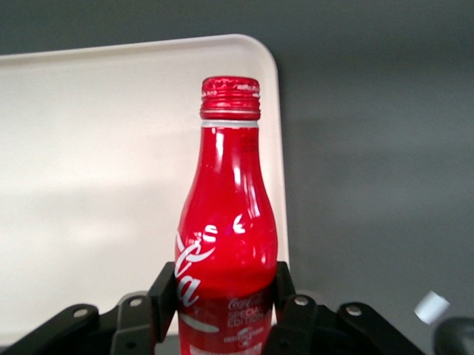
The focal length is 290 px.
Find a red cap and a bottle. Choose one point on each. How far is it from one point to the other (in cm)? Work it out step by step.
Red cap: pixel (229, 96), depth ≈ 11.8 cm
Bottle: pixel (226, 247), depth ≈ 11.9 cm
Difference across the image ≈ 6.3 cm
Depth difference = 11.9 − 11.8 = 0.1 cm
Distance = √(difference across the image² + depth difference²) = √(6.3² + 0.1²) = 6.3 cm
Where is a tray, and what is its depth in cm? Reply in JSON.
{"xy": [101, 122], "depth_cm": 25.9}
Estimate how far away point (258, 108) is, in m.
0.125
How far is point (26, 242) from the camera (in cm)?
27.4
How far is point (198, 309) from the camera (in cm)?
12.5
